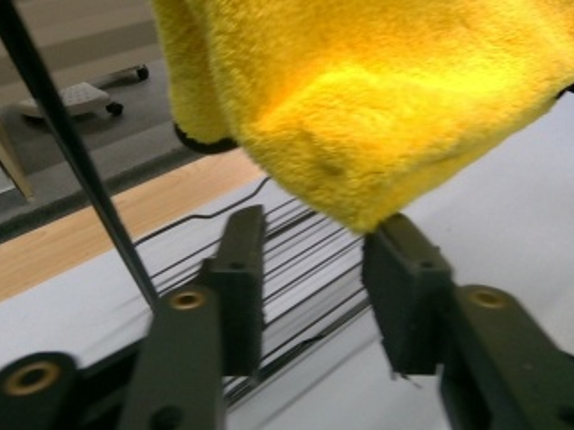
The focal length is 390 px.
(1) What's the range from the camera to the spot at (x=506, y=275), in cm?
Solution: 34.0 cm
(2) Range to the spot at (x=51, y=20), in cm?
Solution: 108.8 cm
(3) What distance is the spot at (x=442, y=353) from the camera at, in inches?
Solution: 3.0 in
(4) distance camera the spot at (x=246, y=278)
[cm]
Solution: 7.7 cm
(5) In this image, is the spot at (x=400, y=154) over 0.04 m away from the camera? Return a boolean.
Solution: True
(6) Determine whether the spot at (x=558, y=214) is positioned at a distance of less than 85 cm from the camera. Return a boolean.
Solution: True
